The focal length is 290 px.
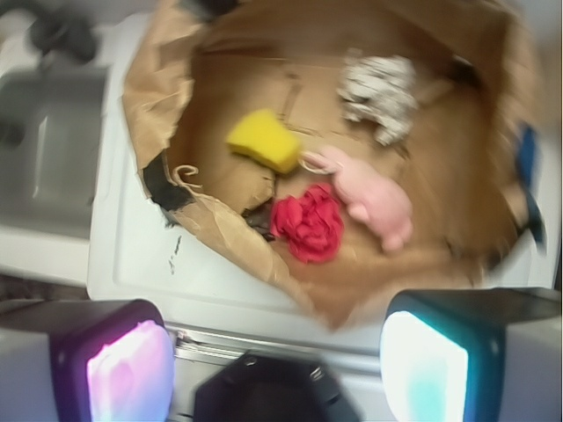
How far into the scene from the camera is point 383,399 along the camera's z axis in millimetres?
260

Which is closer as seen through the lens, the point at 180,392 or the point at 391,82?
the point at 391,82

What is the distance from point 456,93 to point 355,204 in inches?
5.55

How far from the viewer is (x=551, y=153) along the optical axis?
0.256m

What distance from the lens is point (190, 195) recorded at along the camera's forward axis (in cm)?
13.8

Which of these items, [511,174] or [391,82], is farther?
[391,82]

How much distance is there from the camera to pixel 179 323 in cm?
27.2

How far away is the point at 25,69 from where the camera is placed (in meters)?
0.311

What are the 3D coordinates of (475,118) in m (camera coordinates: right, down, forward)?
(0.178, -0.083, 0.236)

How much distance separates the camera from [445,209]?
9.88 inches

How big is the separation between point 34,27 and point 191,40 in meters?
0.211

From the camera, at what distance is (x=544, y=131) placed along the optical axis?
0.839 feet

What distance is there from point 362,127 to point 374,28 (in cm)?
8.4

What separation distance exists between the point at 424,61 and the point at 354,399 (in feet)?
1.032

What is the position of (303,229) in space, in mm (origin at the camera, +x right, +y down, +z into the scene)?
(27, 11, 212)

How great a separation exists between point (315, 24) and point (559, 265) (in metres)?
0.328

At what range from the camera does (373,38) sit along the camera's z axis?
0.245m

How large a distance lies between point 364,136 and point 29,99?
410 millimetres

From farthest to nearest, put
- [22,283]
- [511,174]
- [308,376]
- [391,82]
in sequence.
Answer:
[22,283] → [308,376] → [391,82] → [511,174]

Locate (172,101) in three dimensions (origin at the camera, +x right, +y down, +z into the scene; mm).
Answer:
(-55, -66, 167)

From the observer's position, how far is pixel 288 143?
8.52 inches

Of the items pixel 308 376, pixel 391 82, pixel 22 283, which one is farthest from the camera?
pixel 22 283

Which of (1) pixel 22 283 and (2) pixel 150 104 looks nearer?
(2) pixel 150 104
